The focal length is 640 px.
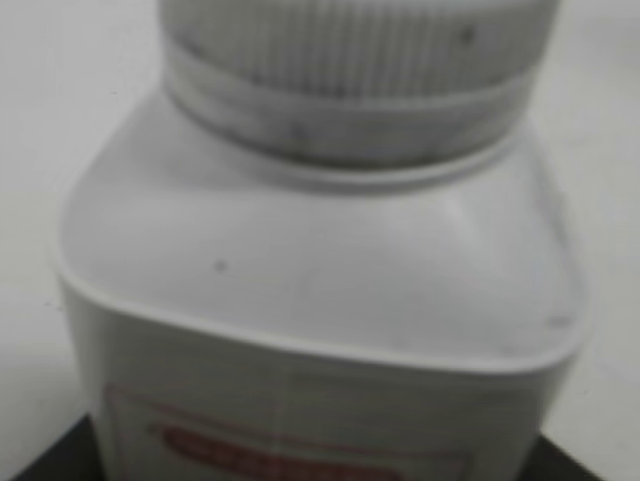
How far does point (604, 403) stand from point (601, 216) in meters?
0.10

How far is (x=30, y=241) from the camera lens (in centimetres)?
20.4

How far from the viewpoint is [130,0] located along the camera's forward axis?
1.254 ft

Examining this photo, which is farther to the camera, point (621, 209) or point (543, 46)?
point (543, 46)

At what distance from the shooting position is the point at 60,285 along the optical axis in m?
0.19

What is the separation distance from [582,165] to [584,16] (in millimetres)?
211

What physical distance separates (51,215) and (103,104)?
83 mm

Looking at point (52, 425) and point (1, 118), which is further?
point (1, 118)

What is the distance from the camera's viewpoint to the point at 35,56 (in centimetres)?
30.9

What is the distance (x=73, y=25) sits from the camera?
0.34 meters

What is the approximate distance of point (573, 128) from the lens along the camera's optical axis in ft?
1.02

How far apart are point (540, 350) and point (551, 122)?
0.523 ft

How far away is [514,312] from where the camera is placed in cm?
20.1

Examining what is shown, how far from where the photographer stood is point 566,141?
0.986ft

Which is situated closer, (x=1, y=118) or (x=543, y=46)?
(x=1, y=118)

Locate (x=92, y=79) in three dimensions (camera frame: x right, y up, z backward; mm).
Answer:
(-108, 76, -297)

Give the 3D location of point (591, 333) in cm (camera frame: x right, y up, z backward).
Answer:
(8.2, -2.8, -20.2)

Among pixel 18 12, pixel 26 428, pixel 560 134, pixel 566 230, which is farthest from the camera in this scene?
pixel 18 12

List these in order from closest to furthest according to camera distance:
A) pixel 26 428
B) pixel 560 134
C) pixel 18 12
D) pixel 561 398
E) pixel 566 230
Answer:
1. pixel 26 428
2. pixel 561 398
3. pixel 566 230
4. pixel 560 134
5. pixel 18 12

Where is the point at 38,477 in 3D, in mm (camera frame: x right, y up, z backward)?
(-35, -30, -79)

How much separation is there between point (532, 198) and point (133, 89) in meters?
0.18

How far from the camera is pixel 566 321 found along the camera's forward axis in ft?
0.67

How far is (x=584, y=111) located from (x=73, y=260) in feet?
0.85
